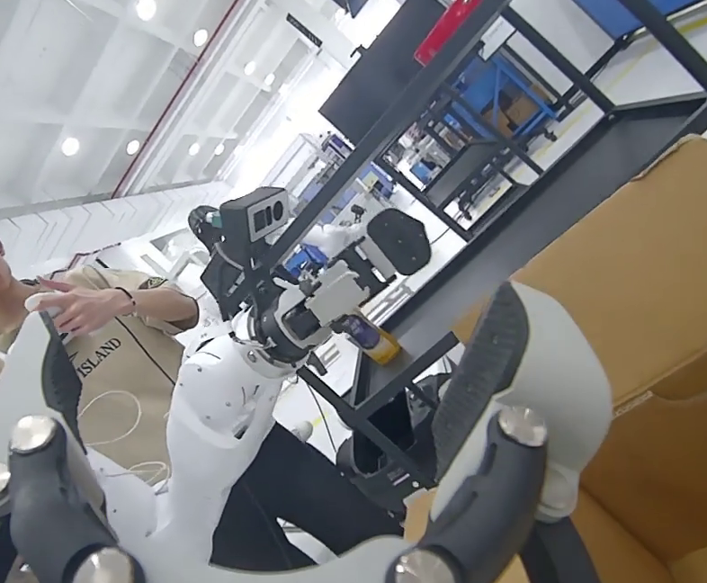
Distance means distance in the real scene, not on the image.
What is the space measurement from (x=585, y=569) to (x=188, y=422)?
16.88 inches

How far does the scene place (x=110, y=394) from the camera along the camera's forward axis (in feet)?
2.640

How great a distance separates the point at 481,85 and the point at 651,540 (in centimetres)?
386.1

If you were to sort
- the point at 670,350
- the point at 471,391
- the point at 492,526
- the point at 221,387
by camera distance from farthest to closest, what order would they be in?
the point at 221,387, the point at 670,350, the point at 471,391, the point at 492,526

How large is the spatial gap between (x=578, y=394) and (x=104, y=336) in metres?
0.944

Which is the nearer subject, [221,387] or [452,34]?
[221,387]

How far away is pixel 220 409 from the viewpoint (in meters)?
0.429

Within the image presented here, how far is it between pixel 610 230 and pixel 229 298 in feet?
1.031

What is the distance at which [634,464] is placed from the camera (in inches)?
14.00

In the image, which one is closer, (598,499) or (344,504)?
(598,499)

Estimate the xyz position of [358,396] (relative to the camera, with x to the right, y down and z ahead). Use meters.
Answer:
(0.007, 0.214, 0.888)

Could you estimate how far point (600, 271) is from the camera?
0.335 m

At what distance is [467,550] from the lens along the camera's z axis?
0.216ft

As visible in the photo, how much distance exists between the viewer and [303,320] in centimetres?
35.1

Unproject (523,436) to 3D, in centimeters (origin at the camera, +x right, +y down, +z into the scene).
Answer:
(2.8, 2.5, 7.8)

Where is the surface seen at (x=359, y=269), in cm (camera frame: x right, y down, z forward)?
(0.4, -1.5, 37.6)

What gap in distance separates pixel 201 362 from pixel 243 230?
15.3cm

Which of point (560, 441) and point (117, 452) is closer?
point (560, 441)

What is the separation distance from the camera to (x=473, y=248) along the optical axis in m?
1.011

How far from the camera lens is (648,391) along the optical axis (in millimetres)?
336

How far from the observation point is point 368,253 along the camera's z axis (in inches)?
14.81

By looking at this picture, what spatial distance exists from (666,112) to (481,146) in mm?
1069

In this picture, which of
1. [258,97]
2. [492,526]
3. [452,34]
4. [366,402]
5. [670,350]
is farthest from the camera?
[258,97]
